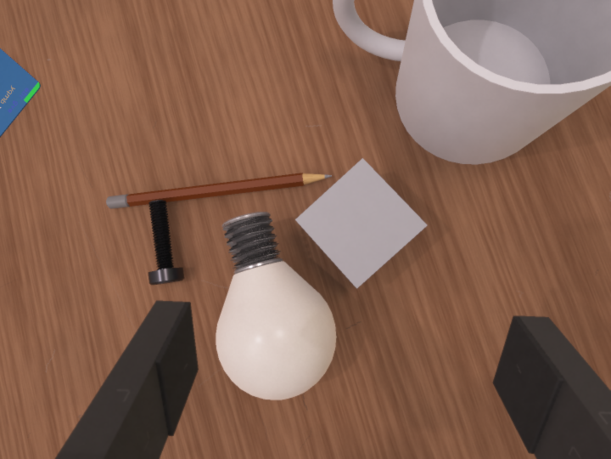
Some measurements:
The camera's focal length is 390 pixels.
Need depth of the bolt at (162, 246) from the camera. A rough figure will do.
22 cm
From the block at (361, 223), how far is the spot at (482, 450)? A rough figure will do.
14 cm
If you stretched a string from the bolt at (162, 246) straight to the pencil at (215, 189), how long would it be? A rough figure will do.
4 cm
